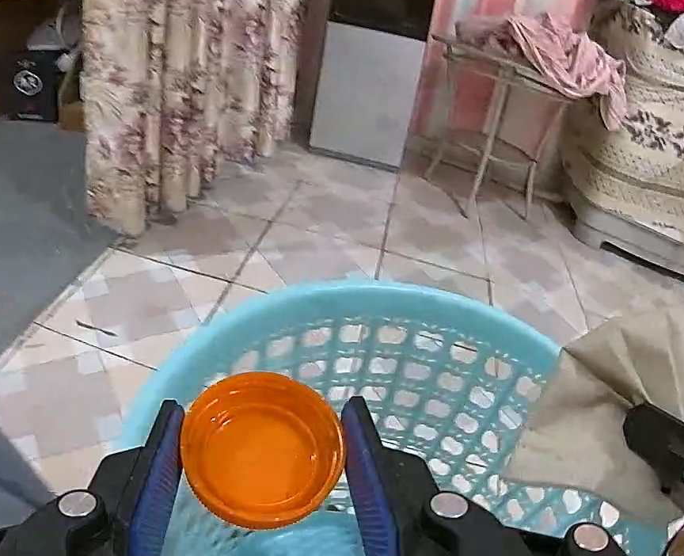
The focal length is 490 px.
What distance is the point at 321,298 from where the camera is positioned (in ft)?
0.864

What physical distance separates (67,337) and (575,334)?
1.187 m

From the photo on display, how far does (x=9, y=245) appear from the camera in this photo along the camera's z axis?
100.4cm

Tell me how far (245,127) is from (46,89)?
983 millimetres

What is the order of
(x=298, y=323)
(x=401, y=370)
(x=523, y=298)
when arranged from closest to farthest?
(x=298, y=323)
(x=401, y=370)
(x=523, y=298)

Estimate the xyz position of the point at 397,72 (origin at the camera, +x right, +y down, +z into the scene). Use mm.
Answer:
(209, -698, 1569)

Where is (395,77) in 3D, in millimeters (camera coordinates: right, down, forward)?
(201, -683, 1578)

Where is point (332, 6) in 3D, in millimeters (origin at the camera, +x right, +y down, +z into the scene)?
(1, -922, 1490)

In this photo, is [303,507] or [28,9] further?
[28,9]

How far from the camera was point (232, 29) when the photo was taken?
112.1 centimetres

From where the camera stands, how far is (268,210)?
1.350 meters

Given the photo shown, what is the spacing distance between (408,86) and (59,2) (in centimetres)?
143.4

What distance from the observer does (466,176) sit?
1869mm

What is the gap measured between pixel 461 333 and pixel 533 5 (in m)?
1.856

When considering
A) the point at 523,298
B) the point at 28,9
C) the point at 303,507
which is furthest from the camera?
the point at 28,9

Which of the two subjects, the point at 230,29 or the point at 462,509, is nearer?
the point at 462,509

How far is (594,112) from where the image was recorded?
151.1 cm

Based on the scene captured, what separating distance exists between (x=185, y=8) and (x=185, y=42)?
0.080m

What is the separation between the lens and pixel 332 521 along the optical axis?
0.377 m

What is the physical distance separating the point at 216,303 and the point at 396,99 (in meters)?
1.032

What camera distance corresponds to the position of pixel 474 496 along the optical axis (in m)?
0.309

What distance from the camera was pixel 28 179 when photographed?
1.283 m

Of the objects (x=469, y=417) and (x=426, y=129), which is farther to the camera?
(x=426, y=129)
